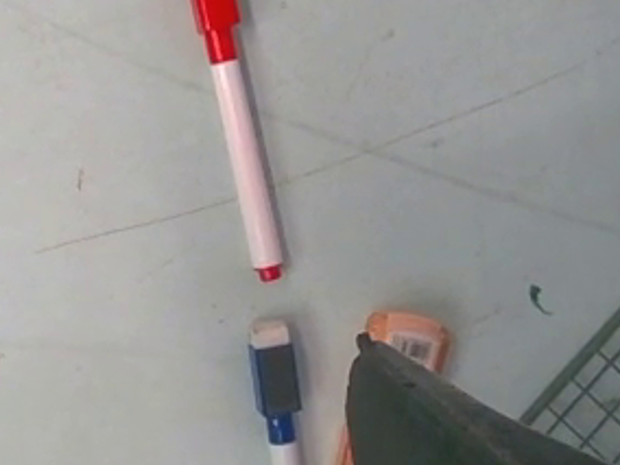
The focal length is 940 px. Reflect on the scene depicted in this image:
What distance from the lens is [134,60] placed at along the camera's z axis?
0.976 feet

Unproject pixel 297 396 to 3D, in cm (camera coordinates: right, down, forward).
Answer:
(-0.5, 5.3, 30.8)

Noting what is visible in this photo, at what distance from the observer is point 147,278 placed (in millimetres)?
303

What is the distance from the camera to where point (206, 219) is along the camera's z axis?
308mm

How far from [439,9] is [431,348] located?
0.111 m

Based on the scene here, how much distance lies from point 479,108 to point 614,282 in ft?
0.255

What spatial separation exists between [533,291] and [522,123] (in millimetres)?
57

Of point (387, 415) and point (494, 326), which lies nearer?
point (387, 415)

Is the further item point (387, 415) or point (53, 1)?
point (53, 1)

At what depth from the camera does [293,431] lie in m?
0.311

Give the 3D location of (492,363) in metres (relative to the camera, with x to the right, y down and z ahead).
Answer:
(0.060, 0.045, 0.339)

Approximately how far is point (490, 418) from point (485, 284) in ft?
0.738

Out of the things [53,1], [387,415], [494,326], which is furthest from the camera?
[494,326]

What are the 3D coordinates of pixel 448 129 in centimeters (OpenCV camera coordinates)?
(4.4, -3.4, 32.8)

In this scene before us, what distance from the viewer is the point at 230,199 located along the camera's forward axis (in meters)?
0.309

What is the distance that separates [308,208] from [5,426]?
0.123 meters

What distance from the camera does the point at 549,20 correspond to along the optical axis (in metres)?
0.335

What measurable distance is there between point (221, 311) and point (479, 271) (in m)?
0.089

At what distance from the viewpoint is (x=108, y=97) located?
11.65 inches

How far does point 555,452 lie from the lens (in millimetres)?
105

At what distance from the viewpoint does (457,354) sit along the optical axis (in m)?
0.335

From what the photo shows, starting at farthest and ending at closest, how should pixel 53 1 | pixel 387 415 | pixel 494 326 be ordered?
pixel 494 326
pixel 53 1
pixel 387 415
